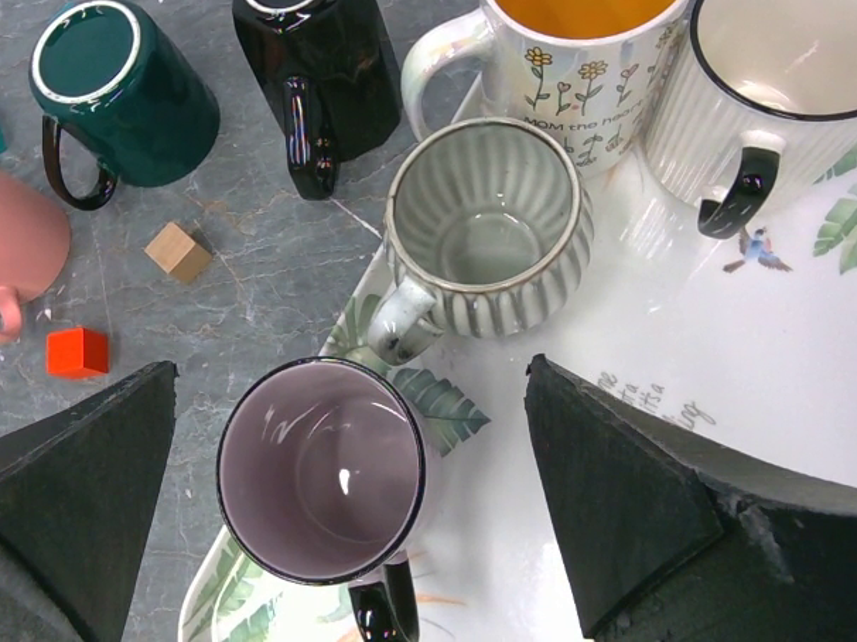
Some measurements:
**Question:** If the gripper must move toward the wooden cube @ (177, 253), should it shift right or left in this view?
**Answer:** left

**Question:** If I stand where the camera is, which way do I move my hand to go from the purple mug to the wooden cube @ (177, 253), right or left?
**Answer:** left

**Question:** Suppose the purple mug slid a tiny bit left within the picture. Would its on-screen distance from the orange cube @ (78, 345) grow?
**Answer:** no

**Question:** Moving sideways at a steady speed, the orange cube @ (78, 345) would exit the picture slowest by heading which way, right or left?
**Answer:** right

